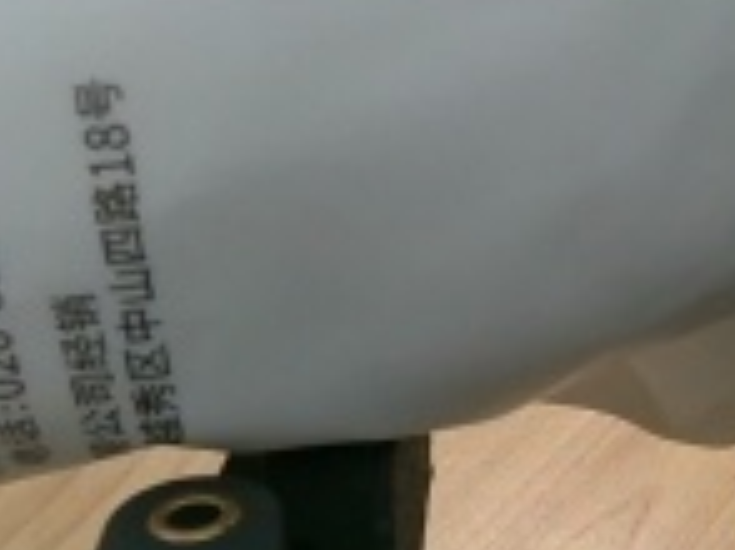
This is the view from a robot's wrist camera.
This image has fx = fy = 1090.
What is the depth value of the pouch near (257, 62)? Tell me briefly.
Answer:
Close to 62 mm.
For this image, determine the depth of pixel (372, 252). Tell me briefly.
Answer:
67 mm, roughly.
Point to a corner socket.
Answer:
I'd need a view that shows the corner socket, and this one doesn't.
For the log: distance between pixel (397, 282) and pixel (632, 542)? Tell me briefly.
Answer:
Around 153 mm, point to point.
